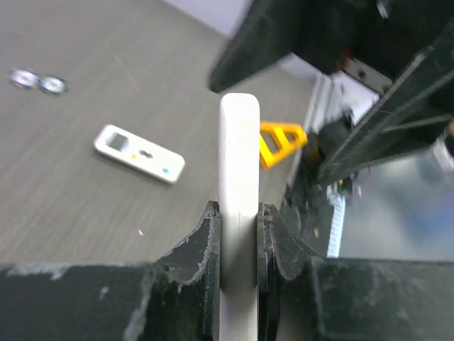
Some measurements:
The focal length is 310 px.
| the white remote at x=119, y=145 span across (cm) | 4.8 |
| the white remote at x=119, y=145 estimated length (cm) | 13.6 |
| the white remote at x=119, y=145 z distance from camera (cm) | 46.8 |
